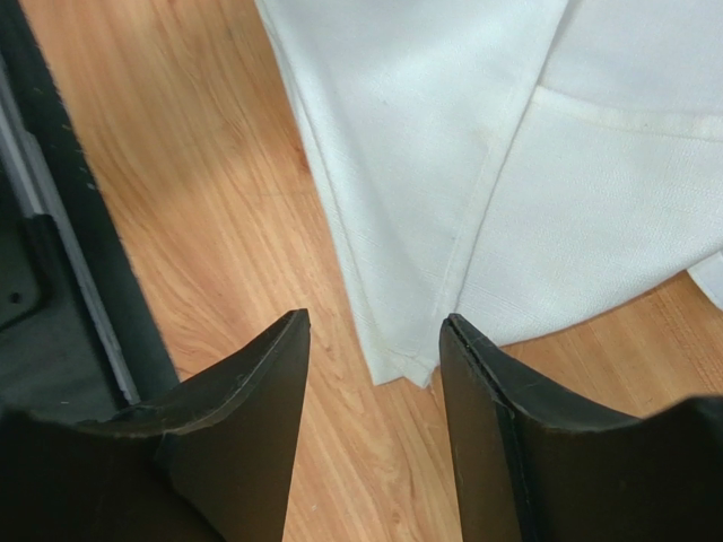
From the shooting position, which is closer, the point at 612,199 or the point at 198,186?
the point at 612,199

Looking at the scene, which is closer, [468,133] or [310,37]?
[468,133]

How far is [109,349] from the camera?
279 mm

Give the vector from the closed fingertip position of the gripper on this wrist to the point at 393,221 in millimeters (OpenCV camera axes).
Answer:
(14, -42, 101)

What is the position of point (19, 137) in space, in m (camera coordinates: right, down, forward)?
(-0.211, -0.083, 0.302)

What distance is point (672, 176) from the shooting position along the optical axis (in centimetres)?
20.0

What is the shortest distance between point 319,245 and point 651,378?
6.85 inches

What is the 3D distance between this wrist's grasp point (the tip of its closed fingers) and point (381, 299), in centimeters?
10.0

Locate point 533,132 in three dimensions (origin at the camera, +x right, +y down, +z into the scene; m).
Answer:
(0.085, -0.068, 0.237)

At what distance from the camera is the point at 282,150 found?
0.27 m

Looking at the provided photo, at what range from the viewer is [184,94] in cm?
28.5

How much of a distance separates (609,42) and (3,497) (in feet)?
0.92

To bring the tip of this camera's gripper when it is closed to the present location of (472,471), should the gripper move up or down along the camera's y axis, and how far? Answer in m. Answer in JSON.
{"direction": "down", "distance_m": 0.023}

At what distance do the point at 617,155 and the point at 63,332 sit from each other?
0.31 metres

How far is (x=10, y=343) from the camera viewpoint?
0.28m

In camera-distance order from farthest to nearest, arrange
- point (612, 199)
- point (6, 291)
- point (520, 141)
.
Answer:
point (6, 291) > point (520, 141) > point (612, 199)

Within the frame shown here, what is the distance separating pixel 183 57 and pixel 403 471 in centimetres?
26.3

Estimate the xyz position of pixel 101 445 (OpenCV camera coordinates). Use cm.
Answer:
(-2.3, 1.6, 4.4)

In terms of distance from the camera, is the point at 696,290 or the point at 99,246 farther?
the point at 99,246

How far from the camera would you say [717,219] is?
188 mm

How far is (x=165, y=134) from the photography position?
0.934 feet

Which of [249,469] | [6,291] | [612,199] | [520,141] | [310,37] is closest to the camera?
[249,469]

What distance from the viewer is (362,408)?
9.73 inches

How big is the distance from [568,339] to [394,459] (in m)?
0.10

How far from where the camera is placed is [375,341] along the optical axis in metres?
0.25

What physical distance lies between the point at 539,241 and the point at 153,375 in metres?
0.22

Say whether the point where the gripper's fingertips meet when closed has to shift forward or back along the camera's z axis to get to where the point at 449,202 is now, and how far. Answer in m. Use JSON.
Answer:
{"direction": "forward", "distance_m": 0.092}
